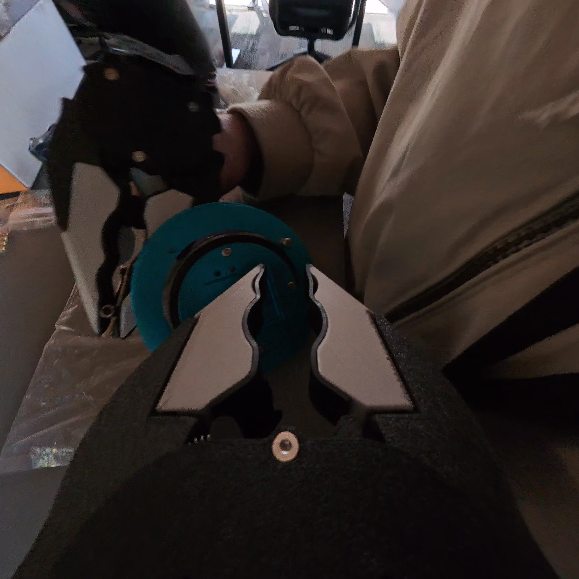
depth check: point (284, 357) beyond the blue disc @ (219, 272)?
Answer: Yes
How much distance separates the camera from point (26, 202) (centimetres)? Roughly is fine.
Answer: 27 centimetres
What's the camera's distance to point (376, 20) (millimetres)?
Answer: 2793 millimetres
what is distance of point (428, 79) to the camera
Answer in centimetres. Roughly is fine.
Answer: 16 centimetres
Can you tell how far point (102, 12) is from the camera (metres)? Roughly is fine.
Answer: 0.08 metres
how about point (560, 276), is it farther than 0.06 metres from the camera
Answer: Yes
